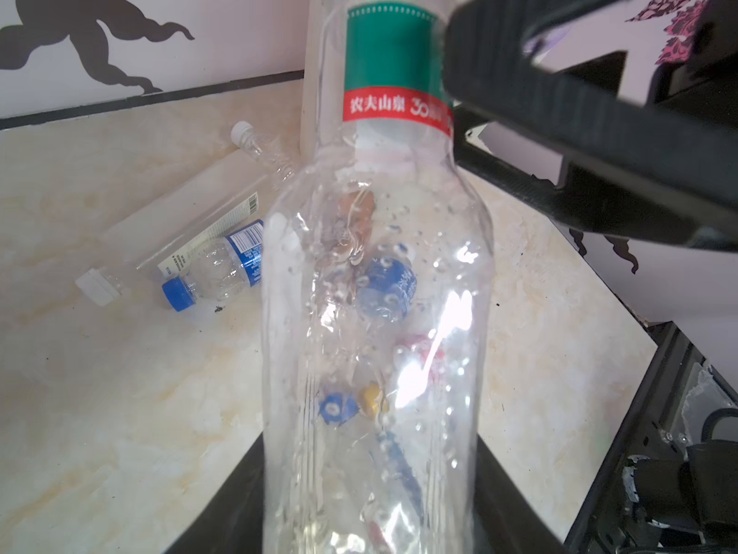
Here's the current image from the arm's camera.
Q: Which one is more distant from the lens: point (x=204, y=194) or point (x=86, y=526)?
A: Point (x=204, y=194).
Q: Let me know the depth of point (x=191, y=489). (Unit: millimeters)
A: Approx. 270 mm.
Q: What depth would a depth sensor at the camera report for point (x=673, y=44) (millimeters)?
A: Approx. 429 mm.
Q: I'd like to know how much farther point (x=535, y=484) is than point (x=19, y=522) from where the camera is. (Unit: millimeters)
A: Approx. 143 mm.
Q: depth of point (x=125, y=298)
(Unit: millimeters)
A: Approx. 308 mm.
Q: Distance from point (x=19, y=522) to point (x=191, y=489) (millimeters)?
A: Approx. 112 mm.
